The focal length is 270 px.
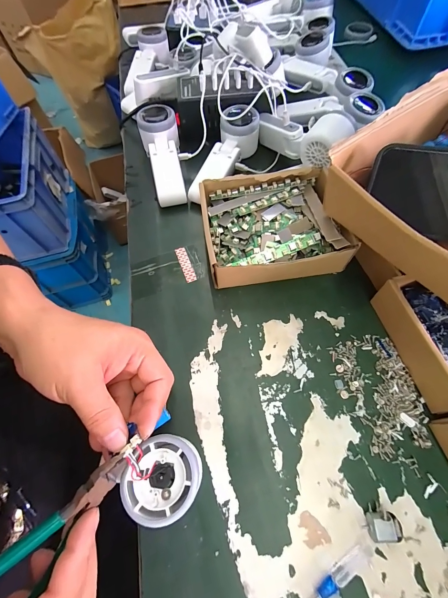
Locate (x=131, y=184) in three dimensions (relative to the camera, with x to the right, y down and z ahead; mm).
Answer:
(-142, -177, 422)

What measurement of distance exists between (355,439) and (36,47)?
1.634 metres

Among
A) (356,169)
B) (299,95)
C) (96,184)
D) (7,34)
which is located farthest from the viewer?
(7,34)

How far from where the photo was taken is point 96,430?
0.199 metres

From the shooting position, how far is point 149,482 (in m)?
0.214

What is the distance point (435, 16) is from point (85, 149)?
5.447 ft

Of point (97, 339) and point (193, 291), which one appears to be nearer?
point (97, 339)

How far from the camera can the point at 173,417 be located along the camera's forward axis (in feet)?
0.891

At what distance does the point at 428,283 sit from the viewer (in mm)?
249

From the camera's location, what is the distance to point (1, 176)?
3.112ft

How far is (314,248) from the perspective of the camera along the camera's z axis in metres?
0.319

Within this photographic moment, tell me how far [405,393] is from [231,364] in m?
0.175

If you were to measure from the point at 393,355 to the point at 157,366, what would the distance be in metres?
0.242

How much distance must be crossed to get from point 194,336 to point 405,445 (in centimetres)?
22.9

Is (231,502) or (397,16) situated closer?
(231,502)

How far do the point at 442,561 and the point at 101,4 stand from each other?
5.556 ft

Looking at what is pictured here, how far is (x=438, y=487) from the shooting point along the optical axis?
0.239 m

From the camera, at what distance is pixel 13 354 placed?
22.5cm

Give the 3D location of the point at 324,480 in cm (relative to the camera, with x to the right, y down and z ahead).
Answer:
(9.0, 16.3, 24.6)

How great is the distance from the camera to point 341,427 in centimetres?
26.4

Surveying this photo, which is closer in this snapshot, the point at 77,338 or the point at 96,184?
the point at 77,338

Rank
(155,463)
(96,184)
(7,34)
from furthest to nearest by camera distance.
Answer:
(7,34) > (96,184) > (155,463)

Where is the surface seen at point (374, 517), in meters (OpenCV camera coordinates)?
(0.122, 0.177, 0.223)
